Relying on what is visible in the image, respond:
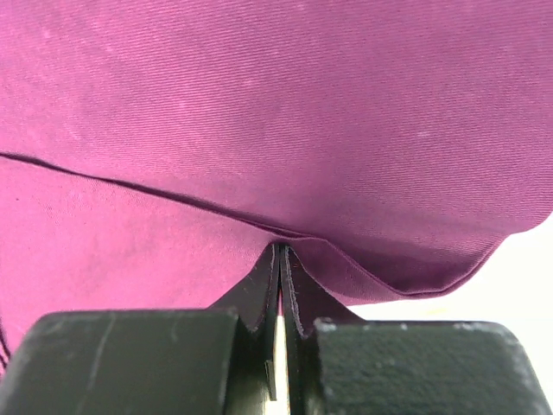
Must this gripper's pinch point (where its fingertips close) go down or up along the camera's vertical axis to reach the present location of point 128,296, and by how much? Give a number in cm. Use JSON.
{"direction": "down", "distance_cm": 2.4}

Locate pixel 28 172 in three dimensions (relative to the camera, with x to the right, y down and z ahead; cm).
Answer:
(-11.4, -1.8, 15.1)

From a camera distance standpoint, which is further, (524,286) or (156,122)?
(524,286)

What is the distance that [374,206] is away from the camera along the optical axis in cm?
12.6

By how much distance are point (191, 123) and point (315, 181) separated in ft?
0.160

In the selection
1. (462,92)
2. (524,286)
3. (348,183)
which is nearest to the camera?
(462,92)

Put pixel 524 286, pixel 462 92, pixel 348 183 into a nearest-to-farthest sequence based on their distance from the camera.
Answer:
1. pixel 462 92
2. pixel 348 183
3. pixel 524 286

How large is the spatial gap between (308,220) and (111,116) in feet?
0.274

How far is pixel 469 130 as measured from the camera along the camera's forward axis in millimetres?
107

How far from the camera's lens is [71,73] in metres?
0.119

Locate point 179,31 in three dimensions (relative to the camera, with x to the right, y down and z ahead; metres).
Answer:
(-0.032, -0.055, 0.103)

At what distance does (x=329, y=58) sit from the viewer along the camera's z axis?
101 millimetres

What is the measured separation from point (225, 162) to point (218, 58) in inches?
1.41

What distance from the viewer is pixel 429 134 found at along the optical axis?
109 mm

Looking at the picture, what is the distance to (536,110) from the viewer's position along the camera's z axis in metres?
0.100

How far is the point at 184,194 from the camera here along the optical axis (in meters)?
0.142

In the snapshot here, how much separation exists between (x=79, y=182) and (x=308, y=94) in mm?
111

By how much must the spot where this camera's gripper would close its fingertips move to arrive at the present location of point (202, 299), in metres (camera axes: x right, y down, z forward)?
(-0.037, 0.024, 0.014)

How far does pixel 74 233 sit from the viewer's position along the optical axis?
164mm

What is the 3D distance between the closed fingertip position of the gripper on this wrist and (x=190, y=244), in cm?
4.1

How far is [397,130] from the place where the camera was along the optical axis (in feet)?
0.361

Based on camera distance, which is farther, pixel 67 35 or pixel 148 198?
pixel 148 198

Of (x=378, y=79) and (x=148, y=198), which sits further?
(x=148, y=198)

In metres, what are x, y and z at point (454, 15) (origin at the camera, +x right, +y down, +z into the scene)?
(0.045, -0.052, 0.089)

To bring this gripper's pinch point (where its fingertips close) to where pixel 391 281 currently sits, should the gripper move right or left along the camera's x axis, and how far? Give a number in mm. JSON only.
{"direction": "right", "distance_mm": 47}

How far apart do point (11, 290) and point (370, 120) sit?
0.201 m
